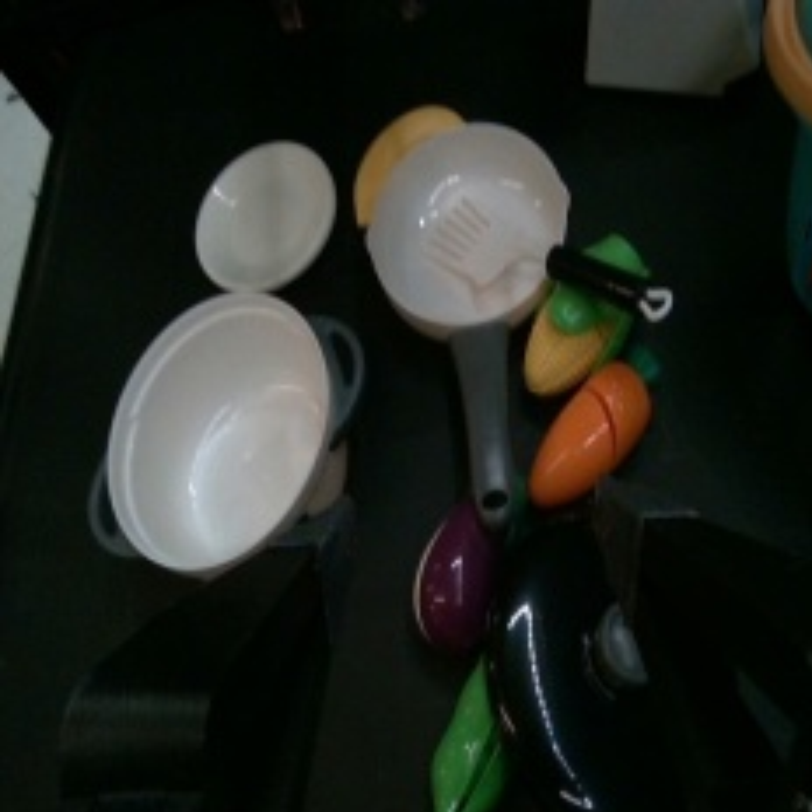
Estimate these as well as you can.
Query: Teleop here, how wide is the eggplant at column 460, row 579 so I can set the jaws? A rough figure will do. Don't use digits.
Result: four centimetres
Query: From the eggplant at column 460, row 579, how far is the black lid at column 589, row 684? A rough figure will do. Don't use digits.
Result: seven centimetres
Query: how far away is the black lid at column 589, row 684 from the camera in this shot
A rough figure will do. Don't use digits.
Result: twenty-three centimetres
